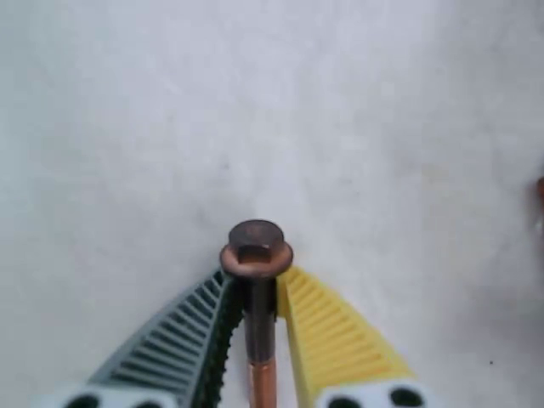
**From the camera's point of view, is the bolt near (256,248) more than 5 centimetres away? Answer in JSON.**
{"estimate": true}

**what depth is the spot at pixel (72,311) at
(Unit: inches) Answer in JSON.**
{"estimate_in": 5.8}

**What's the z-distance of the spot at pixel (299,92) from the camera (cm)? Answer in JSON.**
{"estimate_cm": 13.1}

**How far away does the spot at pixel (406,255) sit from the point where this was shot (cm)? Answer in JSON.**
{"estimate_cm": 13.4}

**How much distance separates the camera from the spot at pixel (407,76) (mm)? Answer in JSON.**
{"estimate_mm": 128}

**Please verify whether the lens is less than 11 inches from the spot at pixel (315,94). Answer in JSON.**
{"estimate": true}

